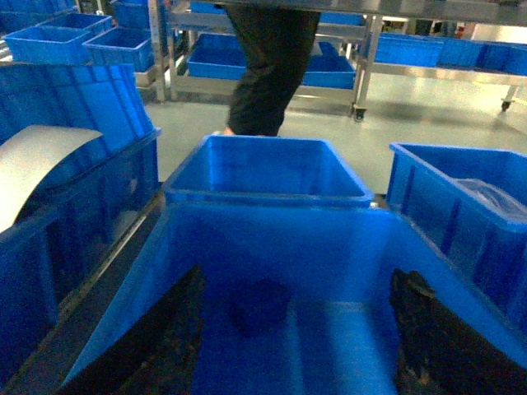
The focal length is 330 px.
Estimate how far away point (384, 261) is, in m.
0.468
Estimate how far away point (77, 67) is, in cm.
54.9
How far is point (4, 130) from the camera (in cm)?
43.3
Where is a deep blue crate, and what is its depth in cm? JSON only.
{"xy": [295, 172], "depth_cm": 88.7}
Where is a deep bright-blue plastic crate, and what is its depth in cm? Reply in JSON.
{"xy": [482, 238], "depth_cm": 51.0}
